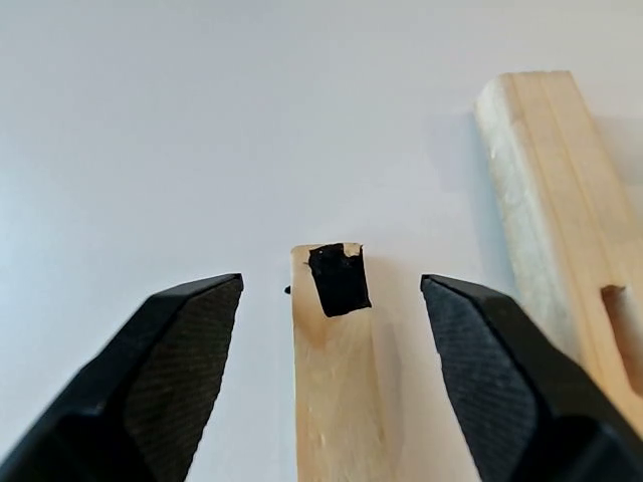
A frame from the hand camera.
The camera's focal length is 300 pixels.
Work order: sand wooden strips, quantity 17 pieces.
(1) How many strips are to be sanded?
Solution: The work order calls for 17 pieces.
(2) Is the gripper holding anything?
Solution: No, its fingers are open and not gripping anything.
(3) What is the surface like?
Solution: It is a plain, smooth white surface.
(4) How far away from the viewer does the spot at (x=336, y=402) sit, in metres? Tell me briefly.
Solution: 0.096 m from the camera.
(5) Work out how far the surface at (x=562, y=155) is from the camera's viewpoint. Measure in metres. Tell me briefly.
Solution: Looks like 0.117 m.
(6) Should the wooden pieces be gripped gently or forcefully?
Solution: Gently
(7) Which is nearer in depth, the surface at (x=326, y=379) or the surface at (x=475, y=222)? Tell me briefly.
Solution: Pretty sure it's the surface at (x=326, y=379).
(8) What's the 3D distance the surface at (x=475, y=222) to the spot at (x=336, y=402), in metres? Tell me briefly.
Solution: Looks like 0.100 m.
